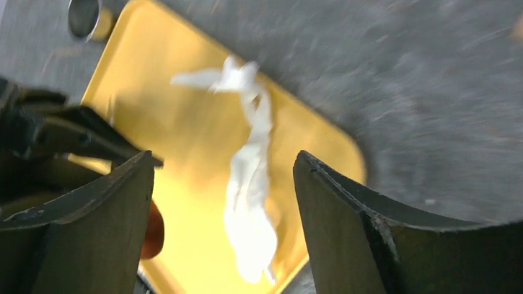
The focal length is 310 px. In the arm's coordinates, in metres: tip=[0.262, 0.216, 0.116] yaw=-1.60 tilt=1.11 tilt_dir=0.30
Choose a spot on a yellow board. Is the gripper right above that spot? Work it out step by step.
Yellow board: at (180, 121)
Where the gripper would land: (299, 158)
Gap right in the picture ≈ -0.119 m
Gap up in the picture ≈ 0.037 m
Picture right, in the arm's axes = (cos(yaw), sin(yaw)) = (cos(-1.60), sin(-1.60)) = (-0.029, -1.000)
Picture up, in the arm's axes = (-sin(yaw), cos(yaw)) = (1.000, -0.029)
Move = gap right * picture right + gap up * picture up = -0.119 * (-0.029, -1.000) + 0.037 * (1.000, -0.029) = (0.040, 0.118) m
Goal = tip + move = (0.262, 0.216) + (0.040, 0.118) = (0.302, 0.334) m
Distance to move = sqrt(0.040^2 + 0.118^2) = 0.125 m
Lined up (within 0.02 m)? 0.125 >= 0.02, so no
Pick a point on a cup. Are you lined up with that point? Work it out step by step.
Cup: at (89, 16)
Where the gripper would land: (299, 158)
Gap right in the picture ≈ -0.245 m
Gap up in the picture ≈ 0.169 m
Picture right, in the arm's axes = (cos(yaw), sin(yaw)) = (cos(-1.60), sin(-1.60)) = (-0.029, -1.000)
Picture up, in the arm's axes = (-sin(yaw), cos(yaw)) = (1.000, -0.029)
Move = gap right * picture right + gap up * picture up = -0.245 * (-0.029, -1.000) + 0.169 * (1.000, -0.029) = (0.176, 0.240) m
Goal = tip + move = (0.262, 0.216) + (0.176, 0.240) = (0.438, 0.456) m
Distance to move = sqrt(0.176^2 + 0.240^2) = 0.298 m
Lined up (within 0.02 m)? 0.298 >= 0.02, so no
